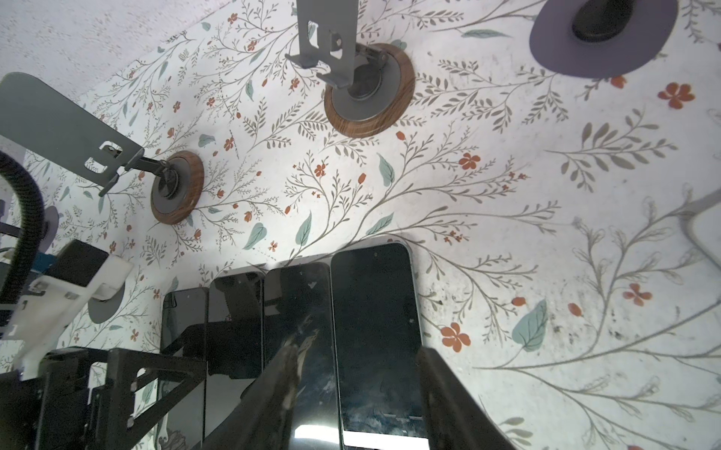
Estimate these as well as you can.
Point x=444, y=395 from point x=322, y=150, distance?
A) 31 mm
B) 229 mm
C) 117 mm
D) 60 mm

B

i need the depth for point x=62, y=113
A) 444 mm
B) 235 mm

B

depth of point x=322, y=150
A) 371 mm
B) 260 mm

B

